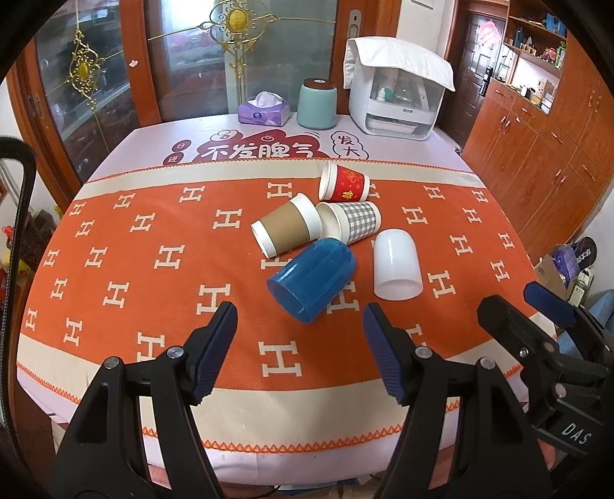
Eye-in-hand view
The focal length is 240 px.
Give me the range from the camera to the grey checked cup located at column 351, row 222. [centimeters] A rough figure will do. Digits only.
33
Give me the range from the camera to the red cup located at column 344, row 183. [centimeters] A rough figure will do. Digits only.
39
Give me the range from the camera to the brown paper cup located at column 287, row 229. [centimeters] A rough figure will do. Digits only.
32
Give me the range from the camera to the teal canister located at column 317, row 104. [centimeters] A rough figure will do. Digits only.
57
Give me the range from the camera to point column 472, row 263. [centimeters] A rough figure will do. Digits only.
37
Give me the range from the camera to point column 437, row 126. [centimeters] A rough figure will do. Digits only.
291
